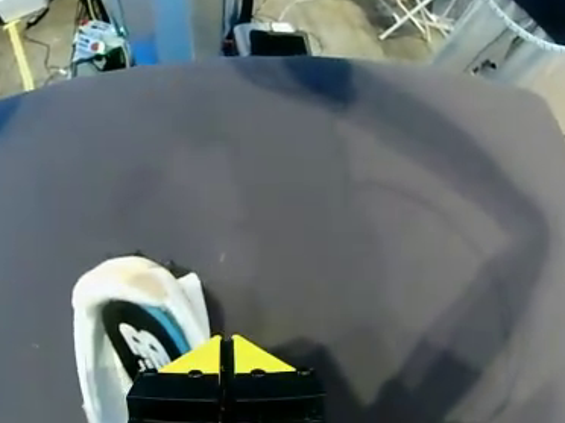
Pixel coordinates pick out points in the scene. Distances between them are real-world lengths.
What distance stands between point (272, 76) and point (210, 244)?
21.4 centimetres

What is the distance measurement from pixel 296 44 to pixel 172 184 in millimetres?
845

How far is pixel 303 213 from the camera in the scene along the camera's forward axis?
0.31 meters

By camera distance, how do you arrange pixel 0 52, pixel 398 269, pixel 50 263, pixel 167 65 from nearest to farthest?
pixel 50 263, pixel 398 269, pixel 167 65, pixel 0 52

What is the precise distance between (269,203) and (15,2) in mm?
2225

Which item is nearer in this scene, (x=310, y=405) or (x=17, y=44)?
(x=310, y=405)

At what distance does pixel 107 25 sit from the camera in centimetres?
81.3

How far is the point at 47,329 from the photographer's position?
0.22m

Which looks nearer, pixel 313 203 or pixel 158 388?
pixel 158 388

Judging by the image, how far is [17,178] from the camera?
0.26 metres

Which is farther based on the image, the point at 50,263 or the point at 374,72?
the point at 374,72

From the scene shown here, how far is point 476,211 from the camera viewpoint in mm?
353

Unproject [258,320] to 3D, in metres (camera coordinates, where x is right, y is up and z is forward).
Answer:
(-0.018, -0.094, 0.265)

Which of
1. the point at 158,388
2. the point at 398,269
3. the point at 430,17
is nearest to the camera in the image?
the point at 158,388

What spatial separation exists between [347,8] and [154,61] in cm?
152.8

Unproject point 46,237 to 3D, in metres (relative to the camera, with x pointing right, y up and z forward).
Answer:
(-0.225, -0.025, 0.248)

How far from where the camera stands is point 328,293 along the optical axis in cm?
28.5

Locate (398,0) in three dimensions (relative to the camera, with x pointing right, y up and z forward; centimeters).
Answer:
(88.0, 145.3, 179.6)

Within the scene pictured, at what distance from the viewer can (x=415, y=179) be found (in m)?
0.35

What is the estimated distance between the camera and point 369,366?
0.27 metres

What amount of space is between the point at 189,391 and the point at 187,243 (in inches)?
8.39

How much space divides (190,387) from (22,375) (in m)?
0.27

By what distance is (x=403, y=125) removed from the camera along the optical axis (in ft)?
1.22
